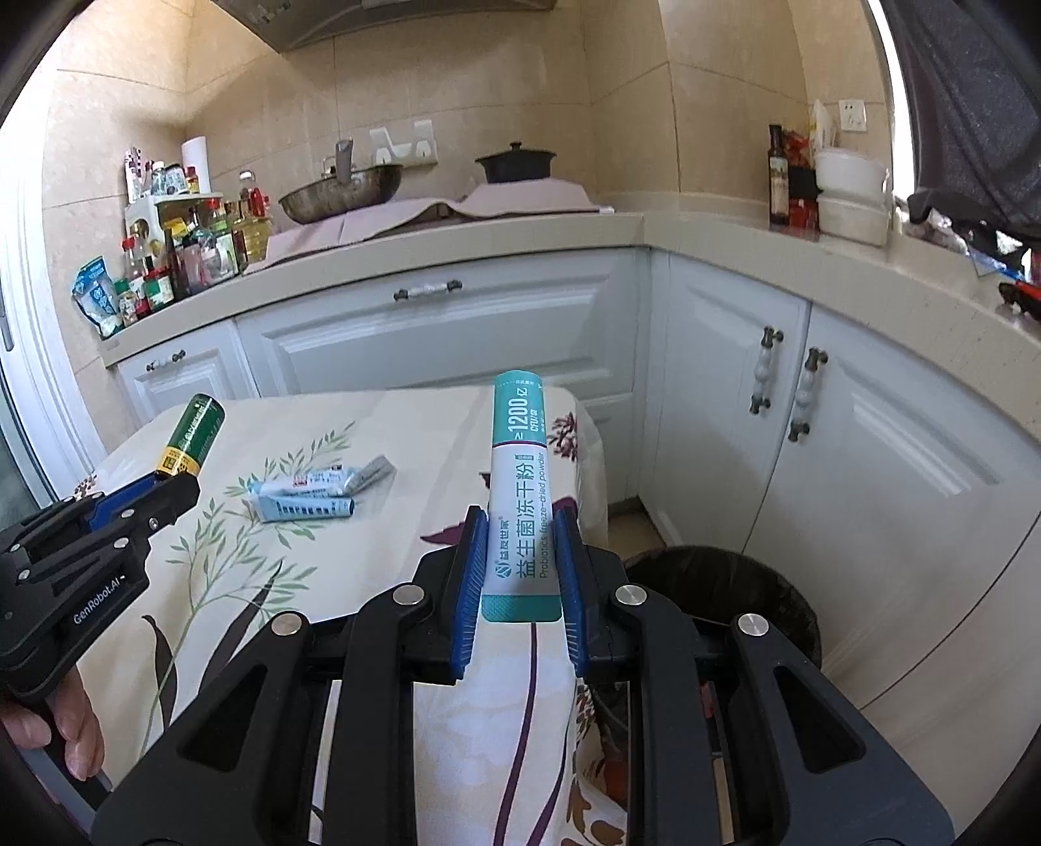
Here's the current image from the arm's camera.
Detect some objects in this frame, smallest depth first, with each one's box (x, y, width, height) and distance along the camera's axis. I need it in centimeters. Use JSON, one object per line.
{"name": "blue toothpaste tube", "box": [481, 371, 80, 251], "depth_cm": 11.2}
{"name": "blue toothpaste tube", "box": [250, 493, 105, 30], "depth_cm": 28.2}
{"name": "black trash bin", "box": [589, 546, 233, 218], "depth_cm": 43.3}
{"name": "seasoning bottle", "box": [768, 124, 21, 101], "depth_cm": 58.6}
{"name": "seasoning bottle", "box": [224, 200, 25, 73], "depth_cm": 73.7}
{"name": "pink cloth", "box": [245, 179, 354, 96], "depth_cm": 73.7}
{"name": "black cooking pot", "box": [476, 141, 80, 43], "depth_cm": 79.1}

